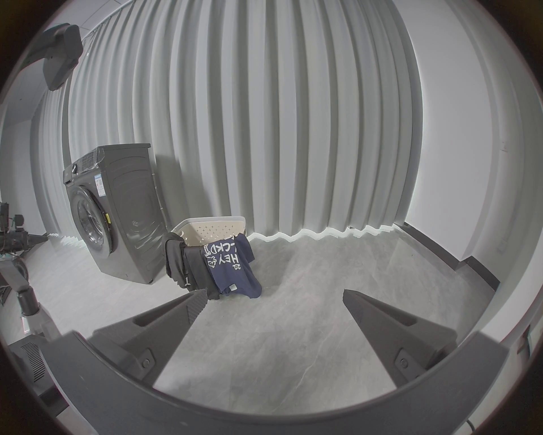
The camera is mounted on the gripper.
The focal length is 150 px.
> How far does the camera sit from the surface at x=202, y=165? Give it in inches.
About 40.0 in.
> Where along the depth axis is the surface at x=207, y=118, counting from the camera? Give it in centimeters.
About 81.1 cm.
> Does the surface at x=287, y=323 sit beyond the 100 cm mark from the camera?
Nope.
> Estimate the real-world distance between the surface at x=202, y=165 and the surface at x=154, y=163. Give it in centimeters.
About 38.3 cm.
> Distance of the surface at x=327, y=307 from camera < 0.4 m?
Nope.
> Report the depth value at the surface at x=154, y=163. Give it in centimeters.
About 89.9 cm.
